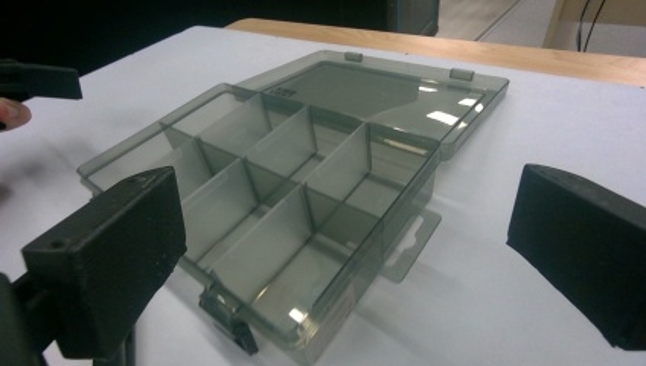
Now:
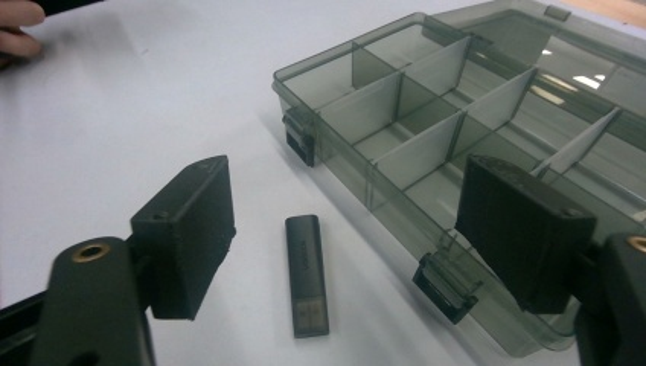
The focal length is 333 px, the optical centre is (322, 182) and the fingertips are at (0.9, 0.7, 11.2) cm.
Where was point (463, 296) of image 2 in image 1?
[230, 326]
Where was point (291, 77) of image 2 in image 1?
[99, 168]
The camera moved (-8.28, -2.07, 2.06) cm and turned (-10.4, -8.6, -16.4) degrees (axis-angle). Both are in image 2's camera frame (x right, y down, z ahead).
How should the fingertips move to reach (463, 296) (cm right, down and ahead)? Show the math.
In image 1: (230, 326)
Lens distortion: small
Without the rotation = (230, 326) rotated by (10.4, 8.6, 16.4) degrees = (260, 234)
Disparity in x = 260 - 463 = -203 px
Pixels from centre = 260 - 322 = -62 px
Depth = (focal length * move right - pixels from centre * move ahead) / disparity = (333 * (-8.28) - (-62) * 2.06) / (-203) = (-2757.24 - (-127.72)) / (-203) = -2629.52 / (-203) = 13.0 cm
Right of the camera = (x - centre x) * depth / focal length = (463 - 322) * 13.0 / 333 = 5.5 cm
Down from the camera = (y - centre y) * depth / focal length = (296 - 182) * 13.0 / 333 = 4.5 cm
From the fingertips = (right, down, depth) - fingertips = (5.5, 4.5, 13.0) - (0.9, 0.7, 11.2) = (4.6, 3.8, 1.8) cm
Between the fingers? no
